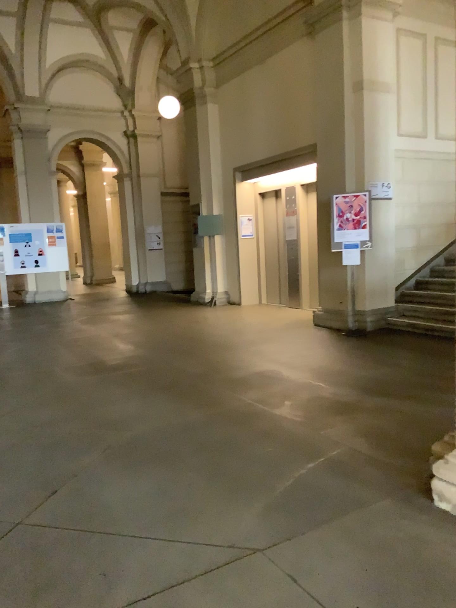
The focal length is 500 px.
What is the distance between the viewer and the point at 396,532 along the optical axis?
2127 millimetres

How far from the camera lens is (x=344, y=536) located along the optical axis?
2.11 meters

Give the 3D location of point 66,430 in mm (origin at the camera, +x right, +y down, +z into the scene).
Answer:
(-1118, 923, 3514)

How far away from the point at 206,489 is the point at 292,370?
228 centimetres

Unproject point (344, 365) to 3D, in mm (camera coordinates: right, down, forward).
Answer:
(1114, 650, 4789)

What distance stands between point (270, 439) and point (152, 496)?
36.8 inches

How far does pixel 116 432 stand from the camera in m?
3.42

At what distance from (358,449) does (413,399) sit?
1.01 meters

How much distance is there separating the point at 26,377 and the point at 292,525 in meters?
3.50

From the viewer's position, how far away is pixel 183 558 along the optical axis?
2039mm

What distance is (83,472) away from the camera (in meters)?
2.83

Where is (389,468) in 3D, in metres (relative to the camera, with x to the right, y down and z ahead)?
(0.87, 0.91, 2.70)

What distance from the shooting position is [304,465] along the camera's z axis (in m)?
2.80

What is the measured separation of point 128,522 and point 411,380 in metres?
2.78

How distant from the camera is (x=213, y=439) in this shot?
10.6 ft

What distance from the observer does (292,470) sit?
2754 mm

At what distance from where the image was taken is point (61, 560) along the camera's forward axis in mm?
2049
